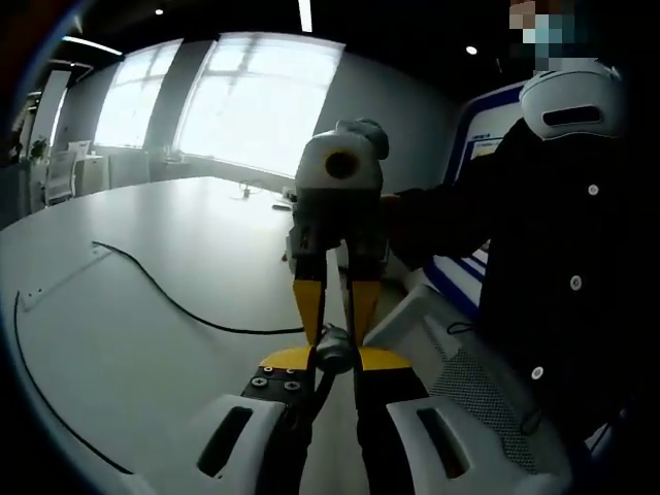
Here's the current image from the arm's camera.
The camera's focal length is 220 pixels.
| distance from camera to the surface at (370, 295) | 14.8cm |
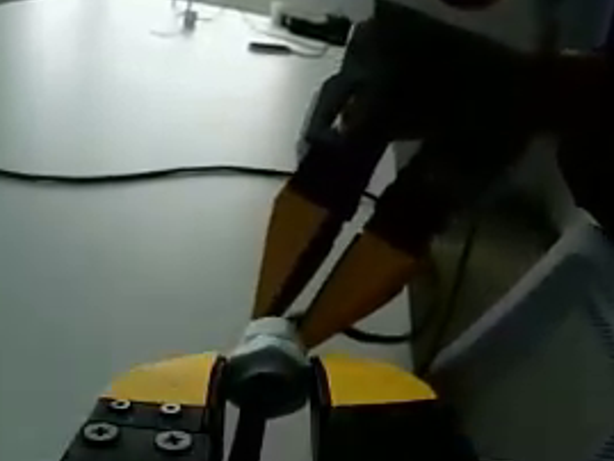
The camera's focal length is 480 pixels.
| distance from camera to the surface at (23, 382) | 26.2cm |
